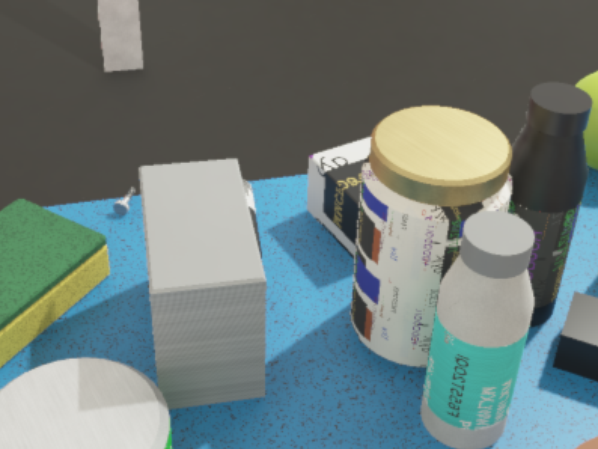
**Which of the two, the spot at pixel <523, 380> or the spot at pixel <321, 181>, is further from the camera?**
The spot at pixel <321, 181>.

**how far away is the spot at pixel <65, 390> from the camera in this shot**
42.9 centimeters.

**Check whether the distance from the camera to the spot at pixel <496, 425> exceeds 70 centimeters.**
No.

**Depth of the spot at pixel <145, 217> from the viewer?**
45.7 centimeters.

